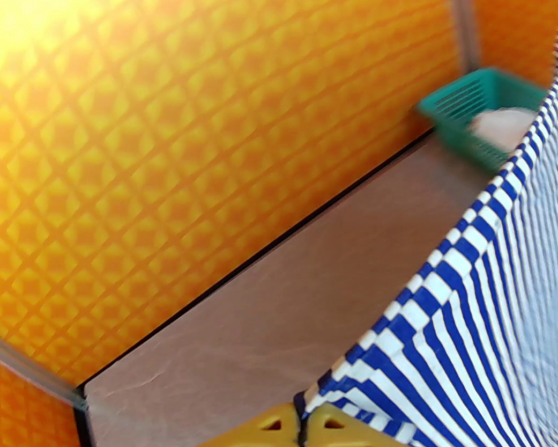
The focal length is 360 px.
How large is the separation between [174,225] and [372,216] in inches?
13.71

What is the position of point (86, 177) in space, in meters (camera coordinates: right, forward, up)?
(-0.283, 0.467, 0.068)

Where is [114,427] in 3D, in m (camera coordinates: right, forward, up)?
(-0.313, 0.534, -0.378)

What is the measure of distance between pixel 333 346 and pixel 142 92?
45.6 centimetres

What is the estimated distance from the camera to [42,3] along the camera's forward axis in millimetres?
300

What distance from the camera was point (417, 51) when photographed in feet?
2.098

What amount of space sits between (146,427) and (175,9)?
2.155ft

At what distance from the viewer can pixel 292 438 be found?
6.8cm

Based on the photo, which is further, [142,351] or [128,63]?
[142,351]

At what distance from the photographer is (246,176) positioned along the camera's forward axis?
61.3 cm

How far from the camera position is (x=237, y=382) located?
522mm

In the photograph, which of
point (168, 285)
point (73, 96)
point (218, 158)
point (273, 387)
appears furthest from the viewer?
point (168, 285)

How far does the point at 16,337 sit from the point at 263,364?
0.482 m

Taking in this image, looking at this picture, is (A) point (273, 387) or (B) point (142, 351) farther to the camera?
(B) point (142, 351)

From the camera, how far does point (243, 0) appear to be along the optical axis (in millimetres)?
441

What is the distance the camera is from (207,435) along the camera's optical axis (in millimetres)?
474

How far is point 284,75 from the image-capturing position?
546 mm

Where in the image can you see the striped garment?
[484,290]
